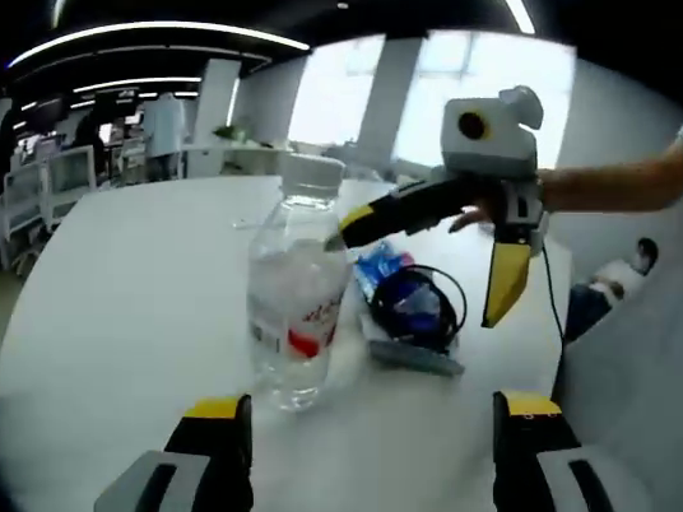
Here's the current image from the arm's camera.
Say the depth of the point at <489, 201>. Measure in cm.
Roughly 19.2 cm.
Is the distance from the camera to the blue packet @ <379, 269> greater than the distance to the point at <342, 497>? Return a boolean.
True
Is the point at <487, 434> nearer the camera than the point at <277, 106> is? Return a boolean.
True
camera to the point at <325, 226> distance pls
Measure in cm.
Roughly 13.7 cm.
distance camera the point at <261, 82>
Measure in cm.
Roughly 473.7 cm.
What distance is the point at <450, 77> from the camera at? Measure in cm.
Roughly 229.0 cm.
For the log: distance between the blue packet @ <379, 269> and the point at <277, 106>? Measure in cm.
Roughly 510.9 cm.
